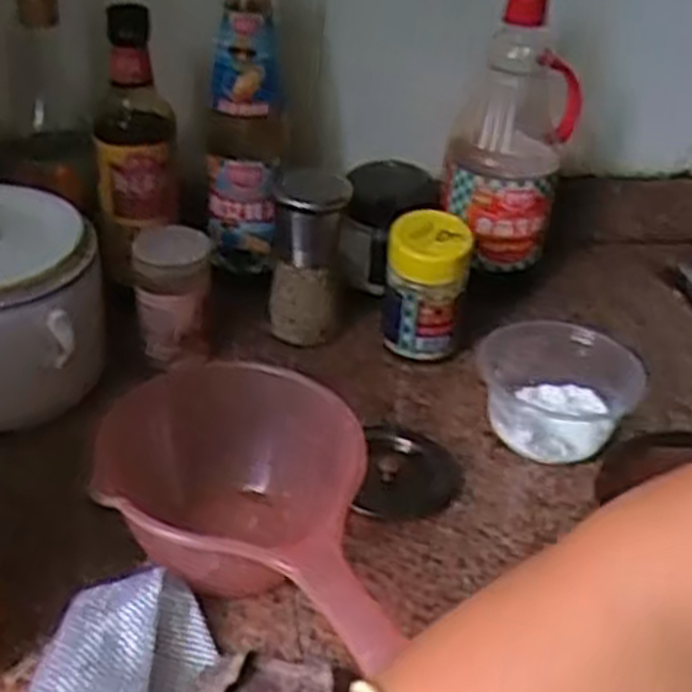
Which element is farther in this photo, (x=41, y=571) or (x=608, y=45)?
(x=608, y=45)

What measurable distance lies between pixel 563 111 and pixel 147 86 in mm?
358

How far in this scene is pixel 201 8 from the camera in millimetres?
782

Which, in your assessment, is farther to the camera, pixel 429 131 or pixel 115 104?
pixel 429 131

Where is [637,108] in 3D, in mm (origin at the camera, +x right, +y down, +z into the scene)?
(314, -256, 1066)

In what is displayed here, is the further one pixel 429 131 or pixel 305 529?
pixel 429 131

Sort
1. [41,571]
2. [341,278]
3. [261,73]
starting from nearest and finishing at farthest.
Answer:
1. [41,571]
2. [261,73]
3. [341,278]

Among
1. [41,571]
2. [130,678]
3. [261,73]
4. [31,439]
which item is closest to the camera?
[130,678]

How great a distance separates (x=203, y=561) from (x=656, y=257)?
66.1 centimetres

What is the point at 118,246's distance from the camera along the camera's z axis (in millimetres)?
788

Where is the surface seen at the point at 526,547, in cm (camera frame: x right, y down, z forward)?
(11.7, 13.1, 64.6)

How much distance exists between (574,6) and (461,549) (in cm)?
43.3

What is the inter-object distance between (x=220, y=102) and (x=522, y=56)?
0.819 ft

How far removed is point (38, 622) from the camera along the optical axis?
57.2 cm

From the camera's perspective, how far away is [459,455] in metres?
0.71

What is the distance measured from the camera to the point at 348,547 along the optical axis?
640mm

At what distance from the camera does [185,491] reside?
63.2 centimetres

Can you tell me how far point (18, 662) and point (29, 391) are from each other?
0.610 ft

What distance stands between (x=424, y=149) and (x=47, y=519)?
59.9cm

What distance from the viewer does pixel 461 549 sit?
63.9 cm

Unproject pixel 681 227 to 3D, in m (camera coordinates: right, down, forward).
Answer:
(0.343, -0.121, 1.018)

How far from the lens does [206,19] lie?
788 millimetres

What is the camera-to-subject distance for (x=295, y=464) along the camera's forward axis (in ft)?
2.12
